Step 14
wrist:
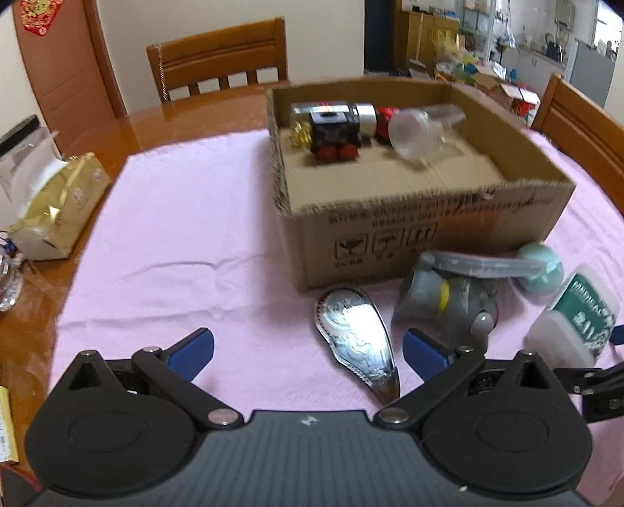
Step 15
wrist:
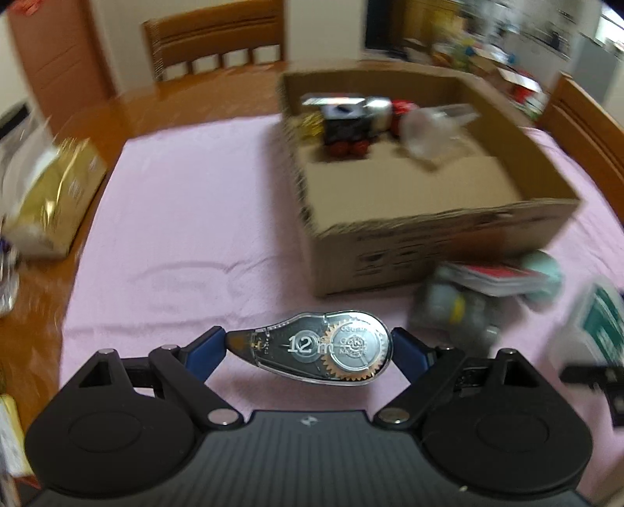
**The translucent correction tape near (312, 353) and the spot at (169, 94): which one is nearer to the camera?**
The translucent correction tape near (312, 353).

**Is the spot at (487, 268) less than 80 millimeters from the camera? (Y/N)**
N.

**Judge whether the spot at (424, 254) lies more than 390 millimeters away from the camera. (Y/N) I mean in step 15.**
N.

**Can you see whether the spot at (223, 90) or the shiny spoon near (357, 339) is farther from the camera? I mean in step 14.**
The spot at (223, 90).

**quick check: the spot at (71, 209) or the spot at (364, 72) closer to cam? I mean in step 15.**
The spot at (71, 209).

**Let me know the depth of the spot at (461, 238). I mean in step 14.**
185 millimeters.

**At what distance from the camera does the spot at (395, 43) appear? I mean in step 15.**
2834 millimeters.

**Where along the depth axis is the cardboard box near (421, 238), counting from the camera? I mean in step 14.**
178 millimeters.

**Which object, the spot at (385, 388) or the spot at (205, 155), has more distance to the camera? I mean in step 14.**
The spot at (205, 155).

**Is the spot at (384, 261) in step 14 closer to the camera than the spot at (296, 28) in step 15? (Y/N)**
Y.

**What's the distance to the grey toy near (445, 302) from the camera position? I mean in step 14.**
161 millimeters.

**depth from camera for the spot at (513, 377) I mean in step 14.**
67 millimeters.

